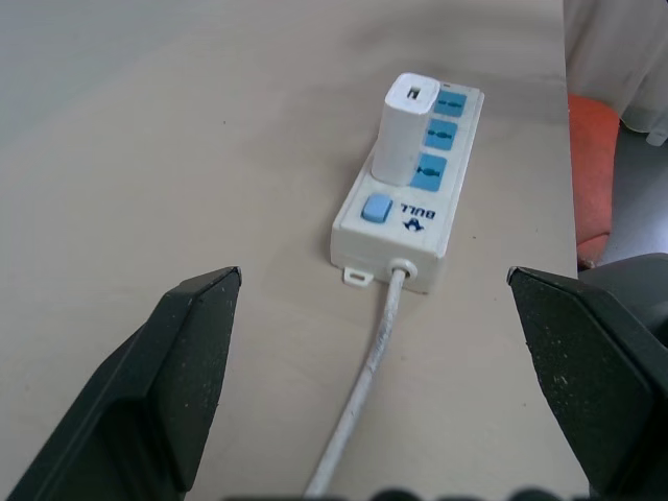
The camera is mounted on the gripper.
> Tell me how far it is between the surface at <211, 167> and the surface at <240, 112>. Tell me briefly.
0.068 m or so.
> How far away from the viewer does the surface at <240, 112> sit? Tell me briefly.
Looks like 0.325 m.
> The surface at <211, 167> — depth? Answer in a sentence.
Its depth is about 0.282 m.
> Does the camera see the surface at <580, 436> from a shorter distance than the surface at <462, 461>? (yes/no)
yes
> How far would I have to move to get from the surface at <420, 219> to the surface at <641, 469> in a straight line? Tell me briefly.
Somewhere around 0.154 m.
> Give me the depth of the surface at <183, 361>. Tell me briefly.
Looks like 0.068 m.
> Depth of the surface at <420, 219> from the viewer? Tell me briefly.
Maybe 0.208 m.
